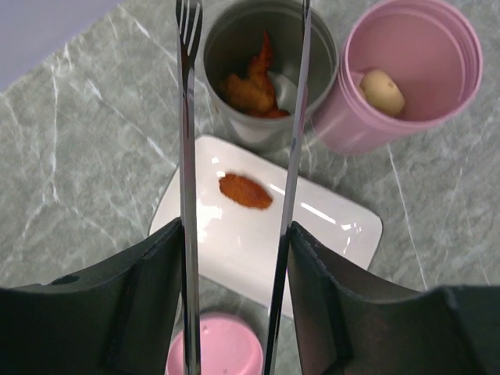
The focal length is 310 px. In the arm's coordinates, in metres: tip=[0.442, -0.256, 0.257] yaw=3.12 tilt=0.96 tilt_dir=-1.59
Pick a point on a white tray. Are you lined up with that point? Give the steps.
White tray: pixel (238, 236)
Going straight down, the gripper lands at: (245, 218)
Gap right in the image ≈ -0.009 m
Gap up in the image ≈ -0.022 m
Image right, in the arm's axes = (cos(yaw), sin(yaw)) = (cos(3.12), sin(3.12)) = (-1.000, 0.022)
Image up, in the arm's axes = (-sin(yaw), cos(yaw)) = (-0.022, -1.000)
Move = gap right · image right + gap up · image up = -0.009 · (-1.000, 0.022) + (-0.022) · (-0.022, -1.000) = (0.009, 0.022) m
Target = tip + move = (0.442, -0.256) + (0.009, 0.022) = (0.451, -0.234) m
Length of the move = √(0.009² + 0.022²) = 0.024 m
Lined up (within 0.02 m)? 0.024 ≥ 0.02, so no
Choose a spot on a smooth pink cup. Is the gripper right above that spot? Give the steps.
Smooth pink cup: pixel (420, 41)
Going straight down, the gripper lands at: (245, 218)
Gap right in the image ≈ 0.158 m
Gap up in the image ≈ 0.161 m
Image right, in the arm's axes = (cos(yaw), sin(yaw)) = (cos(3.12), sin(3.12)) = (-1.000, 0.022)
Image up, in the arm's axes = (-sin(yaw), cos(yaw)) = (-0.022, -1.000)
Move = gap right · image right + gap up · image up = 0.158 · (-1.000, 0.022) + 0.161 · (-0.022, -1.000) = (-0.162, -0.158) m
Target = tip + move = (0.442, -0.256) + (-0.162, -0.158) = (0.280, -0.414) m
Length of the move = √((-0.162)² + (-0.158)²) = 0.226 m
Lined up (within 0.02 m)? 0.226 ≥ 0.02, so no
